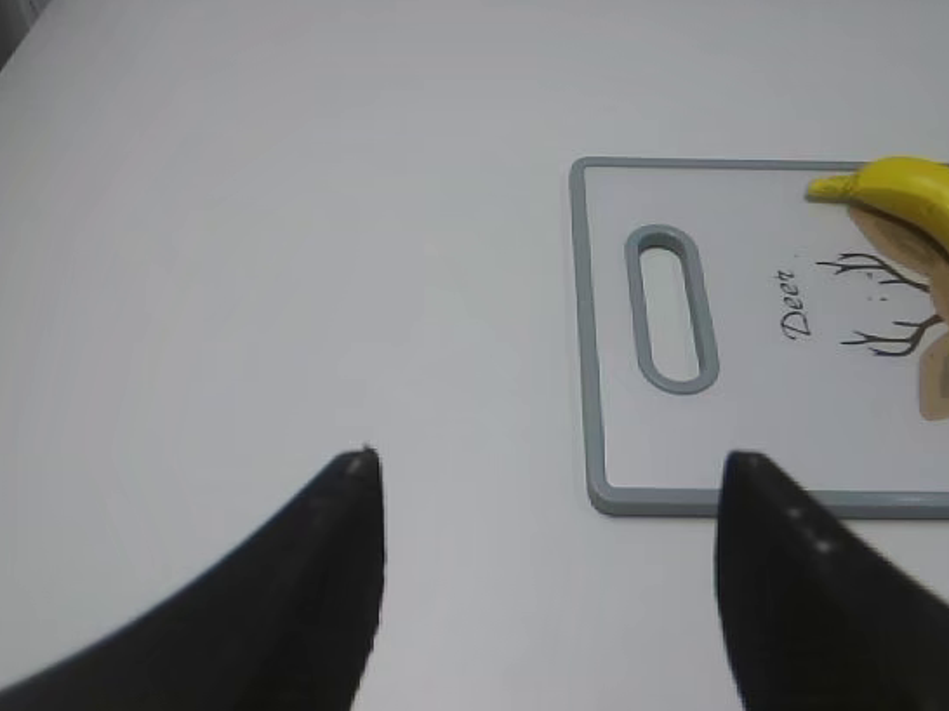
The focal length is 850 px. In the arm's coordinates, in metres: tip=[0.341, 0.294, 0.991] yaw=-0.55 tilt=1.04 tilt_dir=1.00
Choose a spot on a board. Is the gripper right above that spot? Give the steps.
Board: pixel (756, 419)
Going straight down, the gripper lands: below the image
Offset right in the image ~ 0.111 m
Offset up in the image ~ 0.157 m
Image right, in the arm's axes = (cos(yaw), sin(yaw)) = (cos(-0.55), sin(-0.55)) = (0.853, -0.523)
Image up, in the arm's axes = (-sin(yaw), cos(yaw)) = (0.523, 0.853)
Move = offset right * image right + offset up * image up = 0.111 * (0.853, -0.523) + 0.157 * (0.523, 0.853) = (0.177, 0.076) m
Goal = tip + move = (0.341, 0.294) + (0.177, 0.076) = (0.518, 0.370) m
Length of the move = sqrt(0.177**2 + 0.076**2) = 0.193 m
Lined up (within 0.02 m)? 0.193 >= 0.02, so no
